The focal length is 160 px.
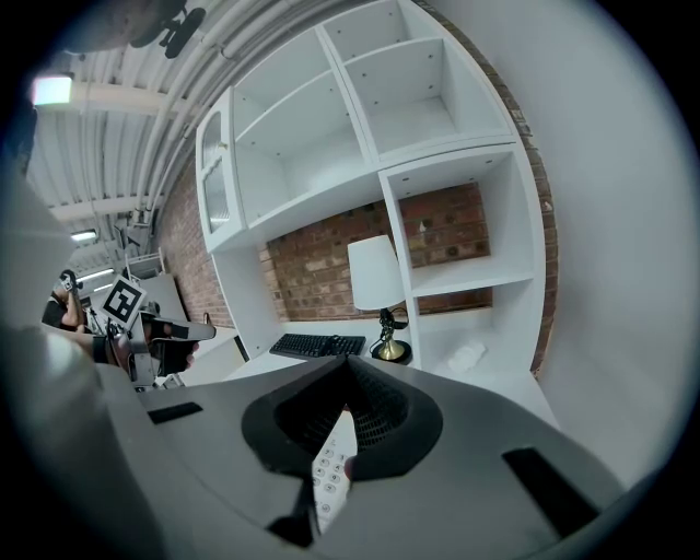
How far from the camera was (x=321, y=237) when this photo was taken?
2.342 feet

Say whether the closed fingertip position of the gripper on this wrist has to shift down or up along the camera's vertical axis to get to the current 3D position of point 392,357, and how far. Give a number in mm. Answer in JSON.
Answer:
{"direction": "down", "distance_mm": 184}

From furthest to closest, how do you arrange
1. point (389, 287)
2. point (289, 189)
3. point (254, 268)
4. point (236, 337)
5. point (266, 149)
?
1. point (236, 337)
2. point (254, 268)
3. point (289, 189)
4. point (266, 149)
5. point (389, 287)

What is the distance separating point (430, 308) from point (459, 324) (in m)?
0.134

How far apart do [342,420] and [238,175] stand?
764 millimetres

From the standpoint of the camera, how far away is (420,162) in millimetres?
258

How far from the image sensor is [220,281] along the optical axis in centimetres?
59.5

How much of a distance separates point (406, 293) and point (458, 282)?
0.358 ft

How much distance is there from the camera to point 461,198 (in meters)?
0.478

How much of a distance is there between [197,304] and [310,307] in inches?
68.40

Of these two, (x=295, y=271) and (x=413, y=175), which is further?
(x=295, y=271)

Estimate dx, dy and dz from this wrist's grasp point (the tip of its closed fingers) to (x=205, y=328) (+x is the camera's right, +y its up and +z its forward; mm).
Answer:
(-258, -37, 133)

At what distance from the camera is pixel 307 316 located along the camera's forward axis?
0.868 meters

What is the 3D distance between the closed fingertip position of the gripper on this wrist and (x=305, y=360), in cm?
58.3

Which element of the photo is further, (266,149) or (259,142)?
(266,149)

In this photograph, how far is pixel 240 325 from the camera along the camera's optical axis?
0.645m

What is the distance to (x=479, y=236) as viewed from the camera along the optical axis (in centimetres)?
48.9

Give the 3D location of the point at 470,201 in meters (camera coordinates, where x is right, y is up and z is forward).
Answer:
(0.414, 0.268, 0.469)

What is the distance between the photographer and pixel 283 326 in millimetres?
836

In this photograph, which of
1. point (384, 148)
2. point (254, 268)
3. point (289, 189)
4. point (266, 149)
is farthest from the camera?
point (254, 268)

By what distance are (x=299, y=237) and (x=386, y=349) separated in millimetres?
609

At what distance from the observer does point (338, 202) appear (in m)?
0.455

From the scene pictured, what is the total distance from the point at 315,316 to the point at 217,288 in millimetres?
1046

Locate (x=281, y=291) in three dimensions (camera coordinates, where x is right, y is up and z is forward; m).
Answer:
(-0.388, -0.067, 0.896)

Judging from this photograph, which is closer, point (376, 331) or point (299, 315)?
point (376, 331)

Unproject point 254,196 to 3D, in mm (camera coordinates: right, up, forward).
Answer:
(-325, 282, 483)

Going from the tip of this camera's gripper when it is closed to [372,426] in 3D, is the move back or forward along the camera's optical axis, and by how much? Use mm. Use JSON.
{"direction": "back", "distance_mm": 32}
